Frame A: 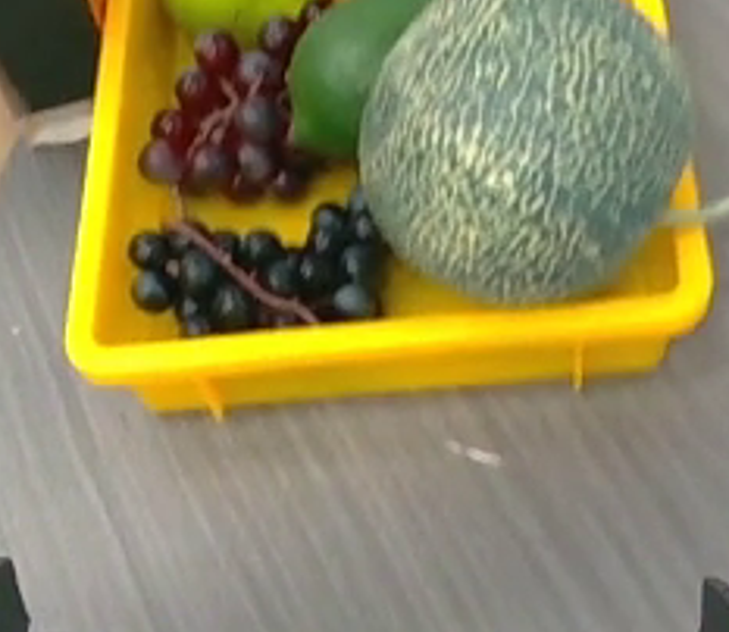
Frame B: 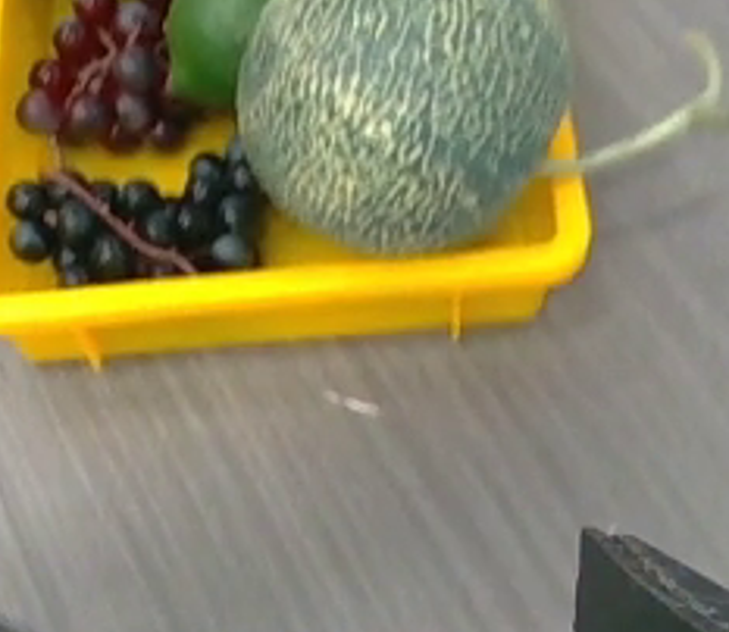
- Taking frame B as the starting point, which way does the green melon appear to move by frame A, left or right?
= right
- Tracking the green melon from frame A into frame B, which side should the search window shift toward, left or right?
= left
